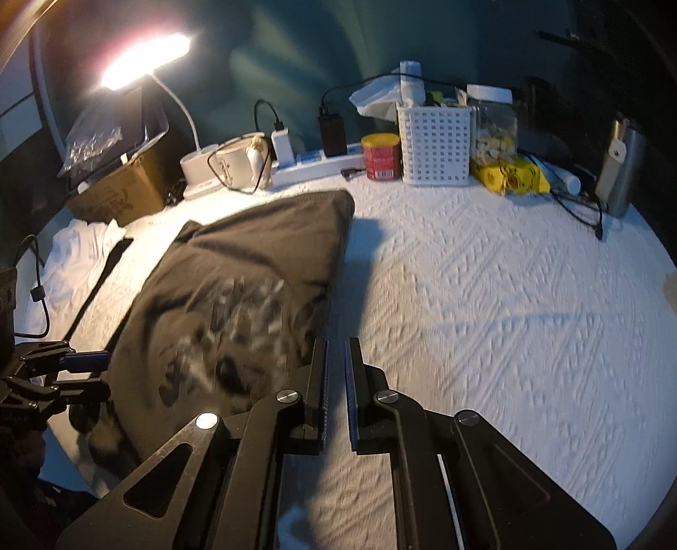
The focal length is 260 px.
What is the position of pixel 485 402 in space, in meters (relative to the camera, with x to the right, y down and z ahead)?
(0.099, 0.085, 0.141)

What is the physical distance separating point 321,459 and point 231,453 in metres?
0.10

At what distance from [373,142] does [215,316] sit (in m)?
0.30

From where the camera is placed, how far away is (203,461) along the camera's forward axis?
0.05 m

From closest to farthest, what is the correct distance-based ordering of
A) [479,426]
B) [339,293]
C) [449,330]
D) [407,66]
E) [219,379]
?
1. [479,426]
2. [219,379]
3. [449,330]
4. [339,293]
5. [407,66]

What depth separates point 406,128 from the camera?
0.29 metres

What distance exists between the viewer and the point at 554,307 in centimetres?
17.3

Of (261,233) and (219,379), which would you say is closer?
(219,379)

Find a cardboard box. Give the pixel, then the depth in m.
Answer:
[120,194], 0.380 m

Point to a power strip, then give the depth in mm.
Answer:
(313, 162), 398 mm

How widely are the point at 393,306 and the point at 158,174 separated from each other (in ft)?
1.73

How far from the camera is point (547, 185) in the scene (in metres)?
0.26

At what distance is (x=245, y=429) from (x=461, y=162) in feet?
1.21

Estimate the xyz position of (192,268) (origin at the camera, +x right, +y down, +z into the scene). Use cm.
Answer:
(-16.2, -0.7, 26.0)

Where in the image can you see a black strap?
[100,280]

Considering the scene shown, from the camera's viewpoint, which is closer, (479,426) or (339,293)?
(479,426)

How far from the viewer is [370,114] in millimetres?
337

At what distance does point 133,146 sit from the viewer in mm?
343

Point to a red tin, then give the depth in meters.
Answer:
(382,157), 0.342 meters

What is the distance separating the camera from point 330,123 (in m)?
0.36

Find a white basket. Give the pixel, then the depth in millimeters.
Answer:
(434, 145), 296 millimeters

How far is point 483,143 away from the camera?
0.915 ft
